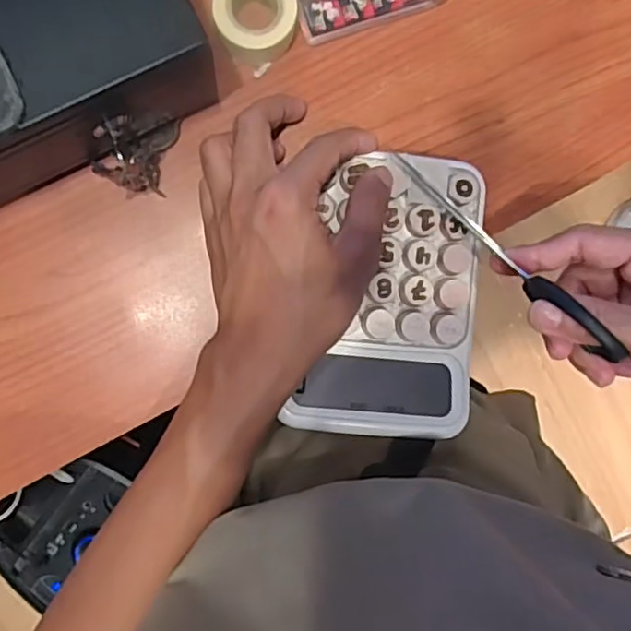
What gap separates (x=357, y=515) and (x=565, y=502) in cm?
18.8

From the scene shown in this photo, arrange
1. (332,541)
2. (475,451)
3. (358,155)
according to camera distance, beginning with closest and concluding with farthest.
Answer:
1. (332,541)
2. (358,155)
3. (475,451)

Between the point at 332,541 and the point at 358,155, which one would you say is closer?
the point at 332,541

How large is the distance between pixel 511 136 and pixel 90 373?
0.280 meters

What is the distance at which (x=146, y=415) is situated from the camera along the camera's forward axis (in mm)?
354

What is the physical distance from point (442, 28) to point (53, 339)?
0.940ft

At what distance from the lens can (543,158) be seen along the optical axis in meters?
0.373

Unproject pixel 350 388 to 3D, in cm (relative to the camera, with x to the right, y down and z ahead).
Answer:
(1.9, 4.0, 34.4)

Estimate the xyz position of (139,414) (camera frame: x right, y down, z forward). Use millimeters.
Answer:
(-101, 57, 354)

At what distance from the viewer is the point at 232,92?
0.352m

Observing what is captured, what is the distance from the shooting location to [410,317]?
344 millimetres

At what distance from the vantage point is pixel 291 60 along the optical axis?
1.162ft

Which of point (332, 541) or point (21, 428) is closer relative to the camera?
point (332, 541)

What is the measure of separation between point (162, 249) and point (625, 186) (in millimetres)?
1253

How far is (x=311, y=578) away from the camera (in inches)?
10.30

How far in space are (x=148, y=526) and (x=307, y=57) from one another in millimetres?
265

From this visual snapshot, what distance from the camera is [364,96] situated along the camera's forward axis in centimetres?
36.1

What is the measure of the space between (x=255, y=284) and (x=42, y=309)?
0.136 meters

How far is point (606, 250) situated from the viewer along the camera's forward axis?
30.5 centimetres

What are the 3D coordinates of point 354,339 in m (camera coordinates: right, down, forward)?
(0.021, 0.013, 0.347)

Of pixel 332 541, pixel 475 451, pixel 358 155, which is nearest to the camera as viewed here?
pixel 332 541

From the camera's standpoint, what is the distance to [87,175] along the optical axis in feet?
1.128
